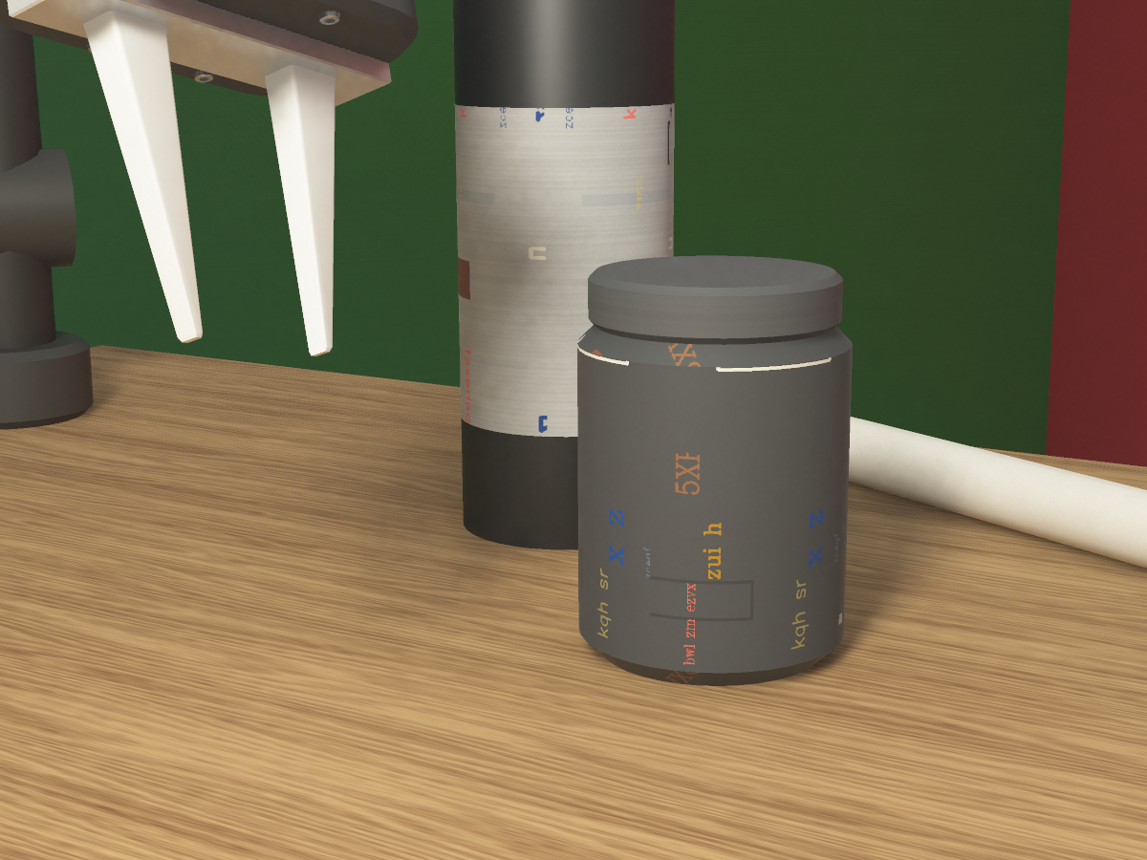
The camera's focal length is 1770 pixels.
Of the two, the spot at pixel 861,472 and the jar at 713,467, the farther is the spot at pixel 861,472.
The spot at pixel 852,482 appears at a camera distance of 69 cm.
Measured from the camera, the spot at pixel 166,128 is 39 cm away.
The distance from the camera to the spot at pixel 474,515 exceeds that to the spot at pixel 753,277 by 15 cm.
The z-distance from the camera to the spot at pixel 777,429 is 46 cm.
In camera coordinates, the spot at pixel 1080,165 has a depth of 369 cm.
